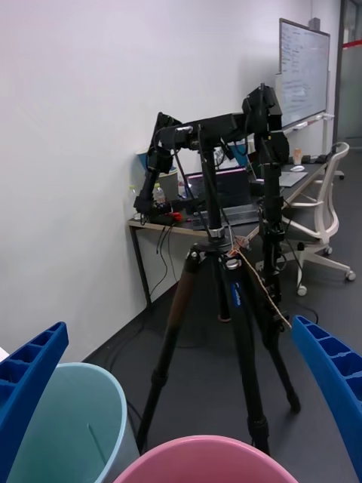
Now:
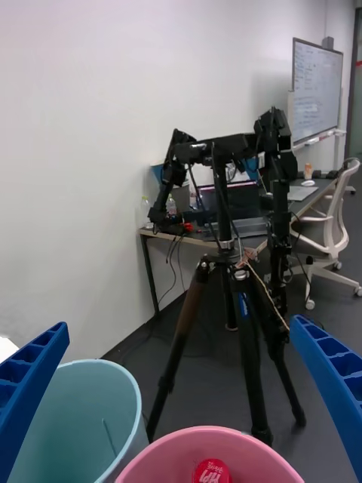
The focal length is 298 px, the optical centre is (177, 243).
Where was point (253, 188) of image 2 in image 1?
[243, 174]
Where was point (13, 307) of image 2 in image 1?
out of view
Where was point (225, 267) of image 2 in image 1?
[216, 256]
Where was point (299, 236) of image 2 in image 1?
[289, 222]
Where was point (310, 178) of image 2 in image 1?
[299, 163]
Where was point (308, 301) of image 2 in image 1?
[300, 287]
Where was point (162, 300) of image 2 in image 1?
[154, 292]
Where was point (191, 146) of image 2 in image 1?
[176, 129]
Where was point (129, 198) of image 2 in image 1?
[116, 188]
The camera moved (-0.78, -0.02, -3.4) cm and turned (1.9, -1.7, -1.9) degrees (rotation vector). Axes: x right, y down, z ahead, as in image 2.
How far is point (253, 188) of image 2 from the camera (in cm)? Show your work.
Match in image 1: (243, 174)
Lens distortion: small
With the camera's turn undone = (243, 174) rotated by (-1.9, 1.7, 1.9) degrees = (254, 186)
Parallax in y = 186 - 188 = -2 px, too small to triangulate
Depth ≈ 171.5 cm
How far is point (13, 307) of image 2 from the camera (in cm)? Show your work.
Match in image 1: out of view, so can't triangulate
Depth ≈ 135.2 cm
